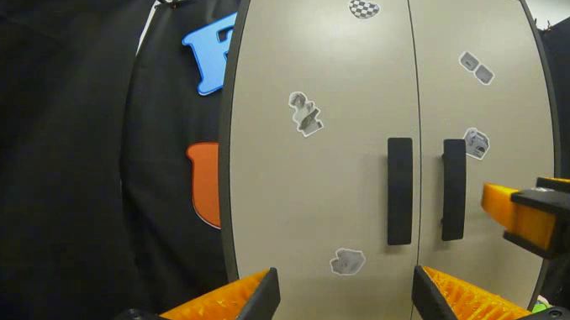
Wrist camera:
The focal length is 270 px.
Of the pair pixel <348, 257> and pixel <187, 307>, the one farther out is pixel <348, 257>.
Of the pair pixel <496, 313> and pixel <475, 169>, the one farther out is pixel <475, 169>.
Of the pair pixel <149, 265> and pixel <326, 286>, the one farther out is pixel <149, 265>.
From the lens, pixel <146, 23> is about 78.2cm away.
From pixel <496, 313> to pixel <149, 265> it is 92.9cm.
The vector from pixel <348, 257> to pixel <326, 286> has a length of 5.8cm.
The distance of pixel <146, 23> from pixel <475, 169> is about 109.8cm.
